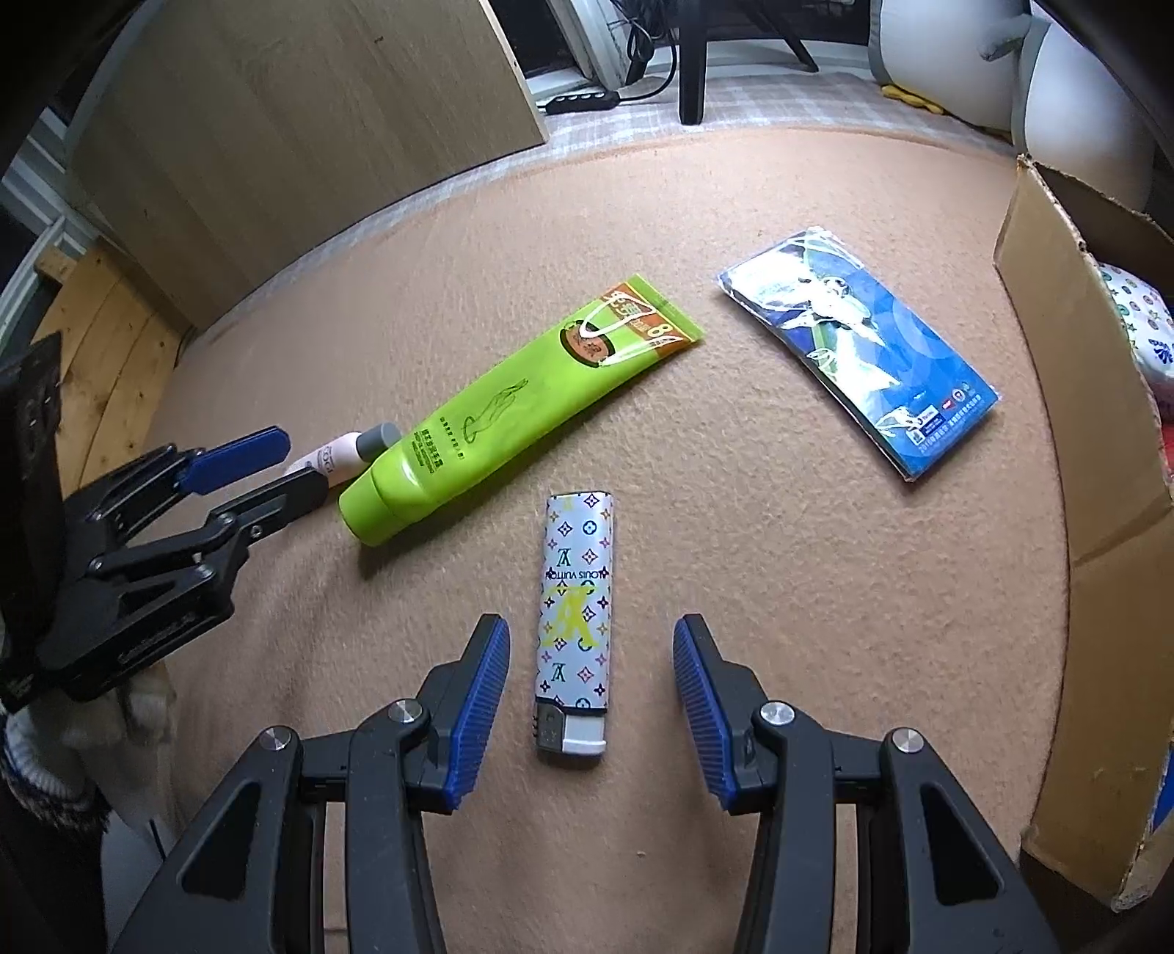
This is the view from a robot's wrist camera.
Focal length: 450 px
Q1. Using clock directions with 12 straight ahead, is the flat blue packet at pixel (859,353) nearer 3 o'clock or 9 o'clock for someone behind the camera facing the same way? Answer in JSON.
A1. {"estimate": "3 o'clock"}

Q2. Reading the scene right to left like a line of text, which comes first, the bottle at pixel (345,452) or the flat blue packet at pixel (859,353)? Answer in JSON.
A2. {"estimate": "the flat blue packet"}

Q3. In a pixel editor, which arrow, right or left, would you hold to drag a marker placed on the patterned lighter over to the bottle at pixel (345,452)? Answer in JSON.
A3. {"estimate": "left"}

